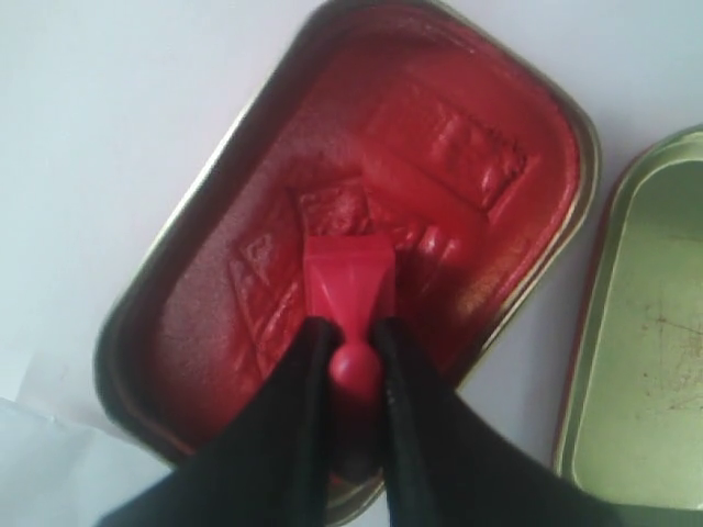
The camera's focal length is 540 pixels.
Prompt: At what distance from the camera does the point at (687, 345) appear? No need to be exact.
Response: About 0.16 meters.

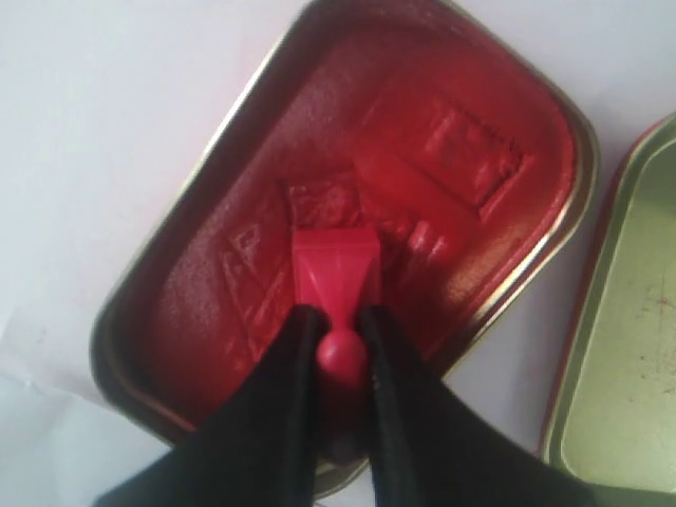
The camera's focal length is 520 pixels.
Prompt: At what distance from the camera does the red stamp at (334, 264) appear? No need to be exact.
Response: About 0.11 meters.

